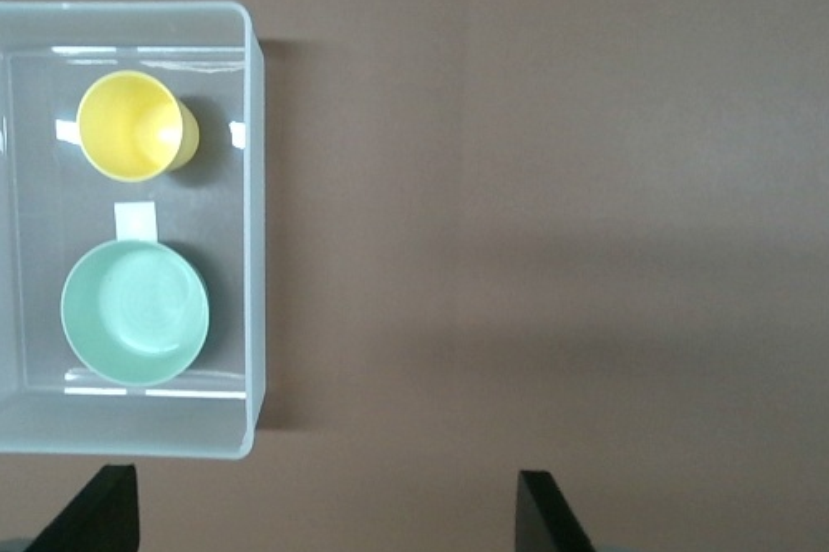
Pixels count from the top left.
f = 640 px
In the tool frame, the up-or-down offset from the tool line to the cup at x=138, y=131 is 14 cm up.
The gap from the gripper tips to the small white label at x=135, y=217 is around 44 cm.
To center on the cup at x=138, y=131, the arm must translate left.
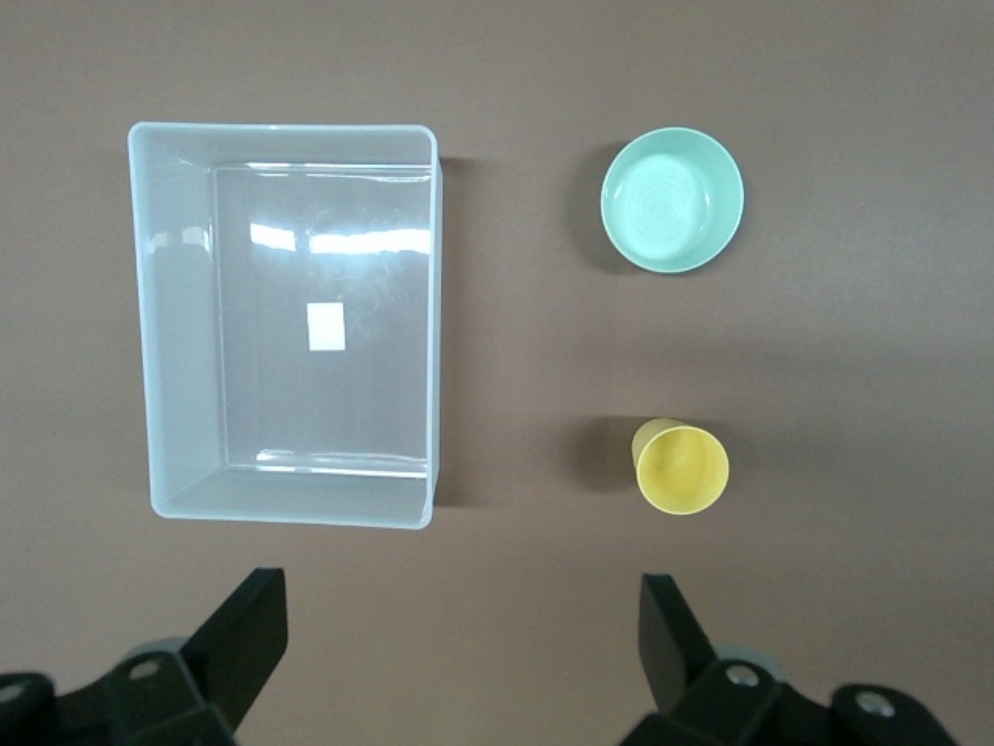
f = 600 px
The gap from the gripper tips to the cup at x=681, y=462 is around 45 cm.
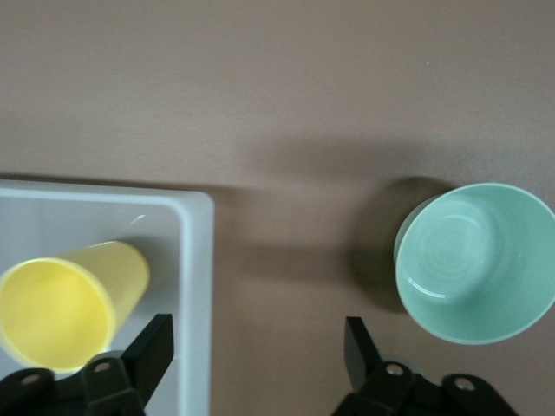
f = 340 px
The gap from the gripper tips to the cup at x=66, y=302 is around 19 cm.
